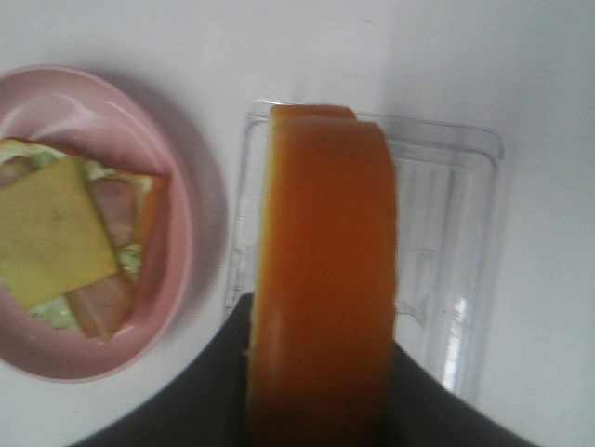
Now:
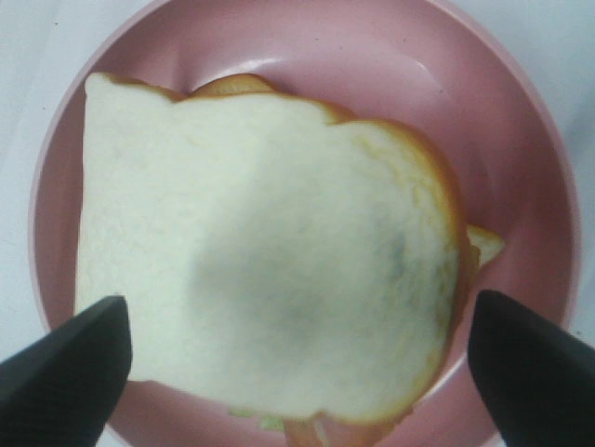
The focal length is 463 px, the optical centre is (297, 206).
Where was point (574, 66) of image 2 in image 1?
[179, 77]
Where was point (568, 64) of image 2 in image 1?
[176, 77]
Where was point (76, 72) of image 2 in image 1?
out of view
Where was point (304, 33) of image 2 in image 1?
[42, 105]
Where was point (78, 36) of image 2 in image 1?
out of view
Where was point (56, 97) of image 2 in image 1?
out of view
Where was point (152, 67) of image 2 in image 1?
out of view
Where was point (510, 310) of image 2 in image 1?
on the gripper
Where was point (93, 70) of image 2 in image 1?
out of view
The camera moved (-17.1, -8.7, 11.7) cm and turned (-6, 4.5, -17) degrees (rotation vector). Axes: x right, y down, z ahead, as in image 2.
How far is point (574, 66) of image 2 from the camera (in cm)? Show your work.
Match in image 1: (179, 77)
Lens distortion: small
Corrected for the turn = (179, 77) rotated by (6, -4.5, 17) degrees = (188, -16)
Disparity in x = 188 - 574 = -386 px
Pixels from centre = 188 - 297 = -109 px
Depth = (focal length × move right - pixels from centre × move ahead) / disparity = (463 × (-17.1) - (-109) × 11.7) / (-386) = (-7917.3 - (-1275.3)) / (-386) = -6642 / (-386) = 17.2 cm
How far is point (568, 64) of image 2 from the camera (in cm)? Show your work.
Match in image 1: (176, 77)
Lens distortion: small
Corrected for the turn = (176, 77) rotated by (6, -4.5, 17) degrees = (185, -17)
Disparity in x = 185 - 568 = -383 px
Pixels from centre = 185 - 297 = -112 px
Depth = (focal length × move right - pixels from centre × move ahead) / disparity = (463 × (-17.1) - (-112) × 11.7) / (-383) = (-7917.3 - (-1310.4)) / (-383) = -6606.9 / (-383) = 17.3 cm
